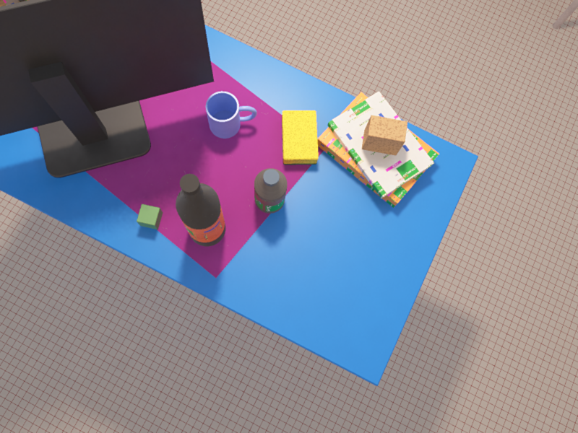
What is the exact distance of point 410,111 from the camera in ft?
6.699

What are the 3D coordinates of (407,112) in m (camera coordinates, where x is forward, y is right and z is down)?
(2.041, 0.447, -0.393)

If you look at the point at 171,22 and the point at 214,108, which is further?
the point at 214,108

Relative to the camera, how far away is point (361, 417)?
5.752ft

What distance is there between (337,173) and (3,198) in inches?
51.00

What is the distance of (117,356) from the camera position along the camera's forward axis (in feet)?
5.776

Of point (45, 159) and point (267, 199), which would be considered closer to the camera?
point (267, 199)

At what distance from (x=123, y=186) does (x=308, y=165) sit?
393 mm

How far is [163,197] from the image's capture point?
1139mm

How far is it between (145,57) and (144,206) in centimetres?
29.4

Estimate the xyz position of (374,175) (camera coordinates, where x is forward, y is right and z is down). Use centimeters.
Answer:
(112.3, 17.7, -8.4)

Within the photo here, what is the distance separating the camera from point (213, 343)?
1.788m

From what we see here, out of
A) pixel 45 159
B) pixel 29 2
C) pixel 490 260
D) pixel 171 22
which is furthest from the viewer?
pixel 490 260

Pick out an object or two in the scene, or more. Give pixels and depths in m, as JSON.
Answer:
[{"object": "book", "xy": [374, 163], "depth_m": 1.130}, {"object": "bottle", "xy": [270, 190], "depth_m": 1.031}, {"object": "monitor", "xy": [95, 73], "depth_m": 0.963}, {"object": "mug", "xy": [225, 110], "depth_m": 1.193}]

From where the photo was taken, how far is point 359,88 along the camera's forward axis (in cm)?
205.5

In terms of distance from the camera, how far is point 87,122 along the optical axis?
106.2 cm

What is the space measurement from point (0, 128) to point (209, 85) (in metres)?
0.430

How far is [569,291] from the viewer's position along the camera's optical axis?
1897mm
